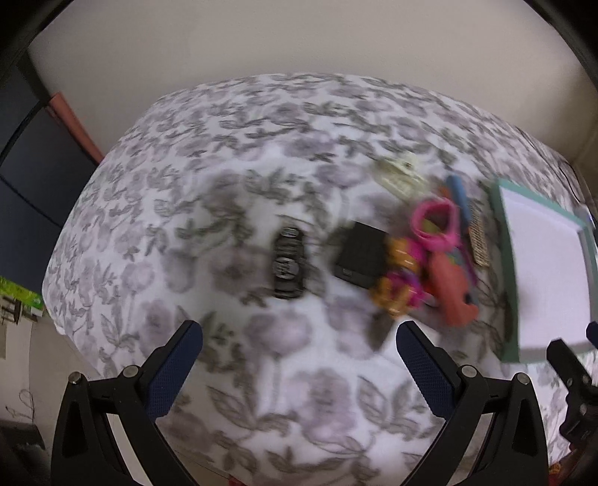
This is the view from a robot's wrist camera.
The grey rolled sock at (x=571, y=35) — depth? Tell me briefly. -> I don't see a grey rolled sock.
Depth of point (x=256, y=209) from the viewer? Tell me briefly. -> Point (x=256, y=209) sits 26.3 cm from the camera.
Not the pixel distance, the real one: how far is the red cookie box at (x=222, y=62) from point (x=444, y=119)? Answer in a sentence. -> I can't find the red cookie box in this picture.
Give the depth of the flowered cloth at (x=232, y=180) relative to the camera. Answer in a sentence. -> The camera's distance to the flowered cloth at (x=232, y=180) comes out to 28.7 cm.
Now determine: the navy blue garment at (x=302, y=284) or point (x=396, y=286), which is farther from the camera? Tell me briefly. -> I can't see the navy blue garment here.
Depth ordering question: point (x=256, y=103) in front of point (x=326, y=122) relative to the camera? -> No
